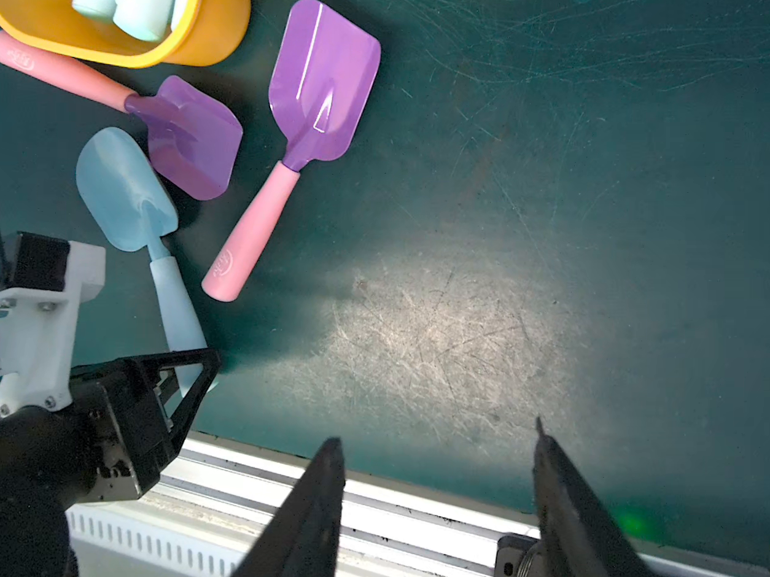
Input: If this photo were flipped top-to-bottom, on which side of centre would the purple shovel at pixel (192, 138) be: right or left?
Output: Left.
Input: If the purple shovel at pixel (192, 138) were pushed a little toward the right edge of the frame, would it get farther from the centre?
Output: No.
